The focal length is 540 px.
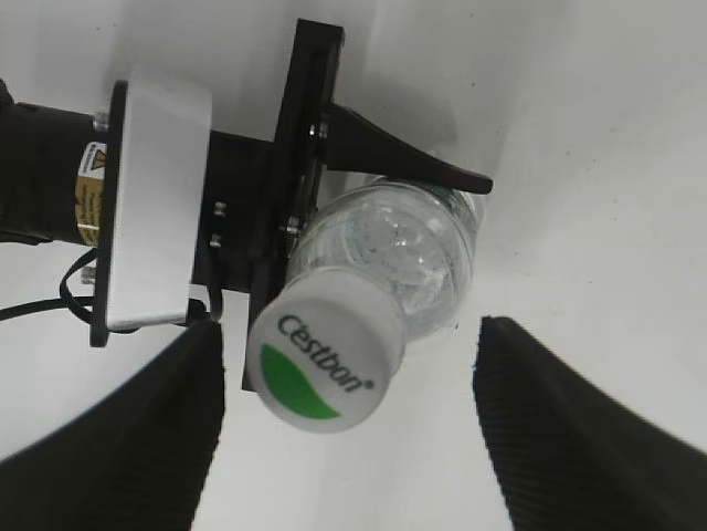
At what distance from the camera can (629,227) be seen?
278 mm

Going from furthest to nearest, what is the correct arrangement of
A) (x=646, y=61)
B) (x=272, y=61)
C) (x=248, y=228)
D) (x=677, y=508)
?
1. (x=272, y=61)
2. (x=646, y=61)
3. (x=248, y=228)
4. (x=677, y=508)

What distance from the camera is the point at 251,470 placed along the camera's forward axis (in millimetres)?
358

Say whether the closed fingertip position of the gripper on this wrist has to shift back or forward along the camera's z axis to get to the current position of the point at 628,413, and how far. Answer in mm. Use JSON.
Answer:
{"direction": "back", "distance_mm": 39}

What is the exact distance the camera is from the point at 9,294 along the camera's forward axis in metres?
0.37

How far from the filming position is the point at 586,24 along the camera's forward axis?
0.26 m

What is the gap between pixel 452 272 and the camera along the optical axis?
184mm

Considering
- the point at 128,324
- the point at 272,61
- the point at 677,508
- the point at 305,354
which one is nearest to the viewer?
the point at 677,508

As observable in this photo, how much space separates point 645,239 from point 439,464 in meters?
0.17

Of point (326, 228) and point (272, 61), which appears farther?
point (272, 61)

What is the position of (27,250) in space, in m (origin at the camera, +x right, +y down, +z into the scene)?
(-0.216, 0.003, 0.360)

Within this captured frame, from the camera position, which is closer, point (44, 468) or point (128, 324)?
point (44, 468)

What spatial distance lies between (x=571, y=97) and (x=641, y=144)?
0.133 ft

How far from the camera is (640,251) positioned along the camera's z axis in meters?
0.28

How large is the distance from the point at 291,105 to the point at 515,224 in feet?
0.45

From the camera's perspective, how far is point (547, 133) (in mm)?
279

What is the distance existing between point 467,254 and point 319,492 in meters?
0.22

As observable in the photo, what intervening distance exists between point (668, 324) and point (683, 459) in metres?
0.25

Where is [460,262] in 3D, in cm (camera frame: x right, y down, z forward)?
(3.7, 0.6, 19.0)

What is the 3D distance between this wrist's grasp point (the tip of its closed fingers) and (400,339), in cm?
1.7

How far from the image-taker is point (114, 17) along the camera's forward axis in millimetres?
324

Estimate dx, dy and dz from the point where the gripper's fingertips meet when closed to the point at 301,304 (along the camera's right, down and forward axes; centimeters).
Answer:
(-1.1, -1.2, 0.0)

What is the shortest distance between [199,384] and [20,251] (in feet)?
1.06

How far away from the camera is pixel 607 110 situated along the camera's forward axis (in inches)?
10.63

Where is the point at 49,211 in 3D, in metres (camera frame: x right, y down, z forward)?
(-0.133, -0.014, 0.237)

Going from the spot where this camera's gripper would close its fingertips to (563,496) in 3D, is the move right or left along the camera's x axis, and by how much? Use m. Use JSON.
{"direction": "right", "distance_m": 0.031}

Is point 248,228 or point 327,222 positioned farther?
point 248,228
